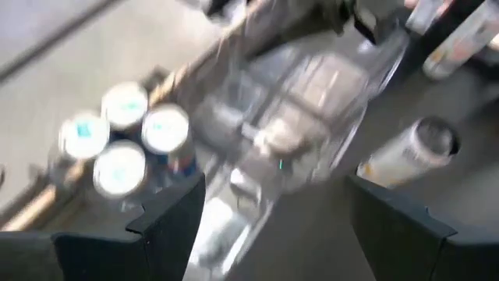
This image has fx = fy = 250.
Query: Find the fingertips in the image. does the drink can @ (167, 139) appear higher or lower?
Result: In the image, the drink can @ (167, 139) appears higher than the fingertips.
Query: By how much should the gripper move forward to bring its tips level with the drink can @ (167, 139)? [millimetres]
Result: About 177 millimetres, forward only.
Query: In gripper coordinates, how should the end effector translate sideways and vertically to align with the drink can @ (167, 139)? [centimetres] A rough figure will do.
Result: You'd move 11 centimetres left and 4 centimetres down.
